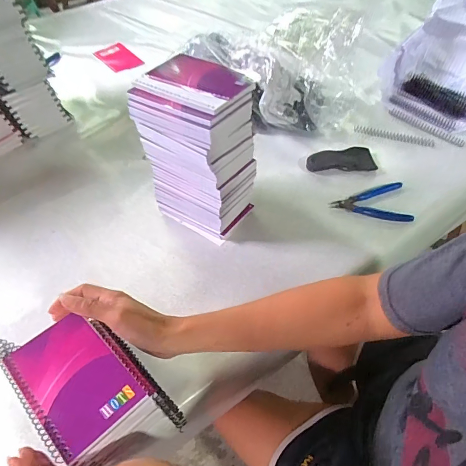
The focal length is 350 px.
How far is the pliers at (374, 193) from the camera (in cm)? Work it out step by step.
Edge pixels: (331, 203), (401, 188)
True size across the view: about 11.7 cm
Size in pixels = sqrt((401 - 331)^2 + (203 - 188)^2) = 72 px
Distance = focal length * true size / size in pixels = 350 * 11.7 / 72 = 56.9 cm
